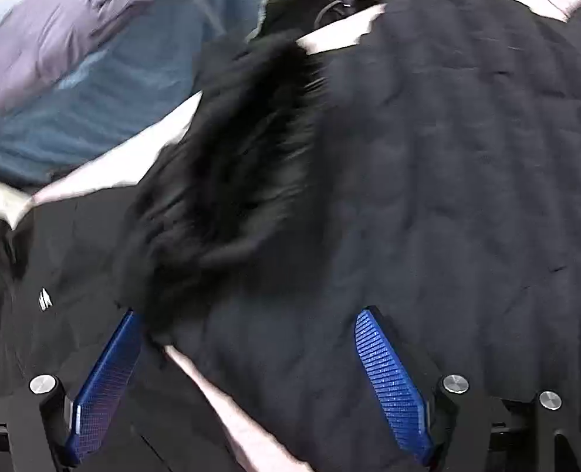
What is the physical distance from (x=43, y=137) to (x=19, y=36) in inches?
17.83

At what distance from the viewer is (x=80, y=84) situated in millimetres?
901

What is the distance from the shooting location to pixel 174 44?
31.72 inches

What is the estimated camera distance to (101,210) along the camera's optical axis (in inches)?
16.78

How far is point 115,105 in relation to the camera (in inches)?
40.93

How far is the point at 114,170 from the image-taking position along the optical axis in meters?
0.50

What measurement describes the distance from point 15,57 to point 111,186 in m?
1.04

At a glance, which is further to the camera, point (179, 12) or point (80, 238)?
point (179, 12)

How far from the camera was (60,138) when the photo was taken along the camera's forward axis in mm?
1230

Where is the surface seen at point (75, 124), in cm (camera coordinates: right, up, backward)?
(-79.9, 42.0, -113.6)

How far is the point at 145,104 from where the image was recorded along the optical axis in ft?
3.45

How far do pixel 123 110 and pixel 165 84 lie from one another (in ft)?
0.72

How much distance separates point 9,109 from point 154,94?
0.62 metres

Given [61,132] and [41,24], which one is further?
[61,132]

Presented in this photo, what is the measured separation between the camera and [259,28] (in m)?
0.88

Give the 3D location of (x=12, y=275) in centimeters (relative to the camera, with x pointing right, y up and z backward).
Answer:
(-44.3, -7.1, -45.2)
